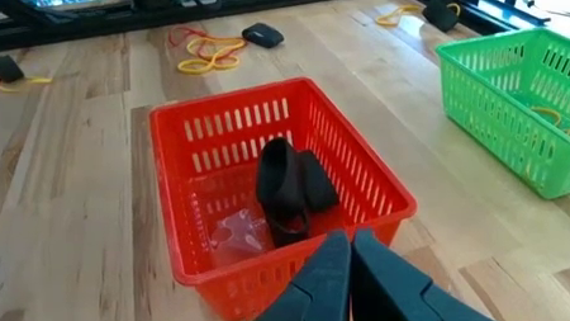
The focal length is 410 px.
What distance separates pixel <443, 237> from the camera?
24.5 centimeters

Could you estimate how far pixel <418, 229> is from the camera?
25.2 centimeters

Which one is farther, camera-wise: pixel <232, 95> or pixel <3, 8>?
Pixel <3, 8>

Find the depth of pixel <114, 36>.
56.8 centimeters

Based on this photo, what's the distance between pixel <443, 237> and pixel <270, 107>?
14.8 centimeters

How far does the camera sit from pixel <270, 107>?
30.0 centimeters

